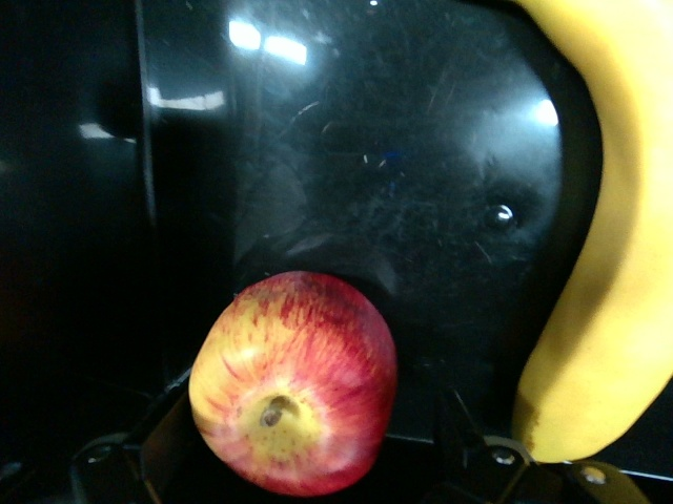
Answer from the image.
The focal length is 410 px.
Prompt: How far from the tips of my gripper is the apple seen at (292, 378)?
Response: 5.2cm

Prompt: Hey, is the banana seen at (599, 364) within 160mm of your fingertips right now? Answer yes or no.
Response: yes

